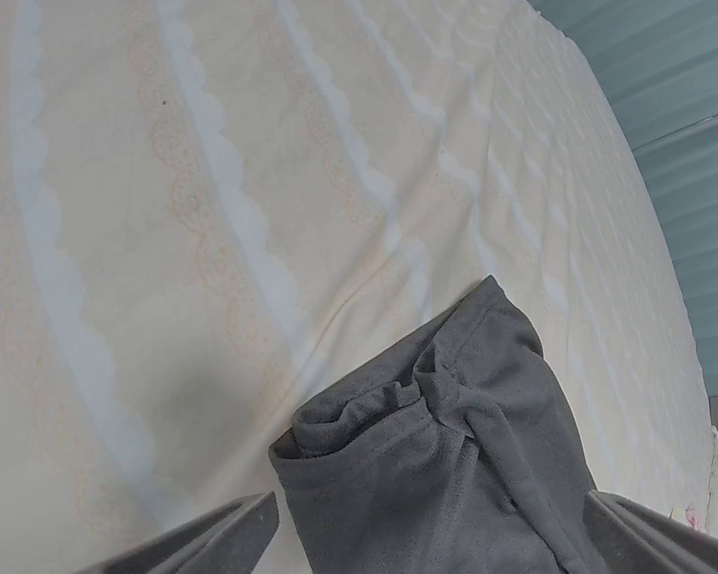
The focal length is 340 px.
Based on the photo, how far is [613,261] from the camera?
1.342 feet

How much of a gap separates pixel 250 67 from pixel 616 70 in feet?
5.275

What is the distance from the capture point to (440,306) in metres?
0.190

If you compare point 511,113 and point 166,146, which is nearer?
point 166,146

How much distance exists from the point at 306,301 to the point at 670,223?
1633 millimetres

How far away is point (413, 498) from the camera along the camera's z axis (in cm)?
13.4

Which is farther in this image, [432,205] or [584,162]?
[584,162]

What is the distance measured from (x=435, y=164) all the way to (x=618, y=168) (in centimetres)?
71.4

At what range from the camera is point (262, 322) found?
0.139m

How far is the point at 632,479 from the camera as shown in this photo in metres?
0.287

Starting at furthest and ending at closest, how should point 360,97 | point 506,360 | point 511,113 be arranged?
point 511,113
point 360,97
point 506,360

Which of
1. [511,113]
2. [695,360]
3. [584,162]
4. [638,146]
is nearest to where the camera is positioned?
[511,113]

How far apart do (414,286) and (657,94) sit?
157.2 cm

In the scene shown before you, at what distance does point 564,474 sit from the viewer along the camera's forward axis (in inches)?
7.45

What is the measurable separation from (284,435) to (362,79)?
218 mm

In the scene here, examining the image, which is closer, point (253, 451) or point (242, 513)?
point (242, 513)

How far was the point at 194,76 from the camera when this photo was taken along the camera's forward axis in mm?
153

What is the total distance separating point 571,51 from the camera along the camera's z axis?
77.2 cm

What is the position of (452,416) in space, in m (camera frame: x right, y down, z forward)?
(0.044, 0.063, 0.152)

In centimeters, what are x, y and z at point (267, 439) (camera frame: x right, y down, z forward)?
(-3.7, 5.8, 12.4)

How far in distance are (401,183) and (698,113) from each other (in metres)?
1.534

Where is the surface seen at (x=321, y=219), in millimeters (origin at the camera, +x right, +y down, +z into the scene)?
(-19, -33, 167)

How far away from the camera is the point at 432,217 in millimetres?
206
